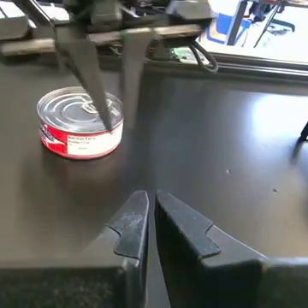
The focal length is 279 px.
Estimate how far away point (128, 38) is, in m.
0.217
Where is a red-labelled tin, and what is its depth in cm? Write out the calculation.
Position in the image: (80, 124)
Opposite edges: (41, 123), (122, 123)
Span in pixels = 122 - 41 = 81 px
True span ≈ 7.3 cm
Depth = focal length * true span / span in pixels = 279 * 7.3 / 81 = 25.1 cm
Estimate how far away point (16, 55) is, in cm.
23.1
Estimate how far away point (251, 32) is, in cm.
249.9
